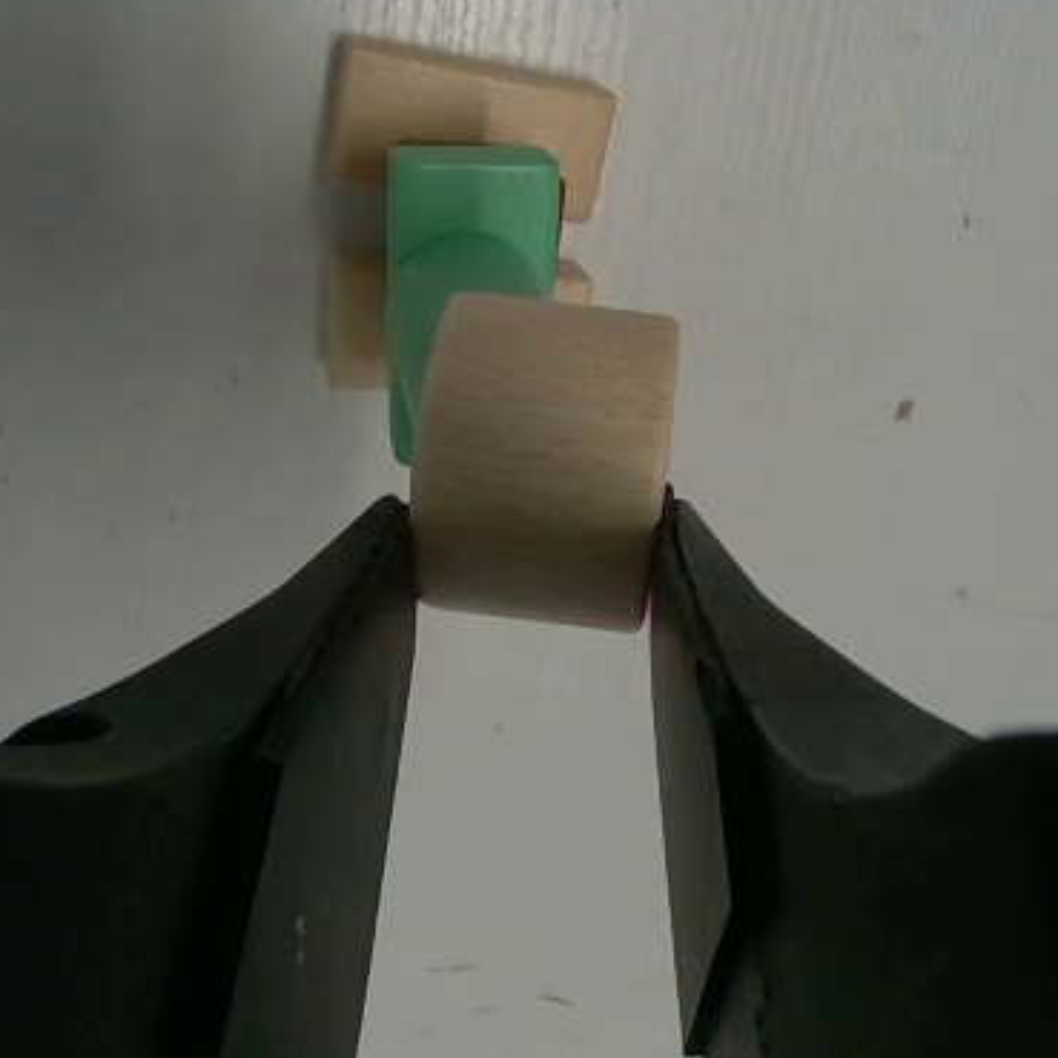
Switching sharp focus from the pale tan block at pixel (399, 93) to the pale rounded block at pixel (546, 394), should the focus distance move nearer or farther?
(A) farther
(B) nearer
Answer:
(B) nearer
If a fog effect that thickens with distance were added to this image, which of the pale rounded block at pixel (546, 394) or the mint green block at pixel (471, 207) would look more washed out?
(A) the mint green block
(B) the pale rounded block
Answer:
(A) the mint green block
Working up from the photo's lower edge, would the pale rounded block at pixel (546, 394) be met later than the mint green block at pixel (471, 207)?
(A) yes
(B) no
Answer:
(B) no
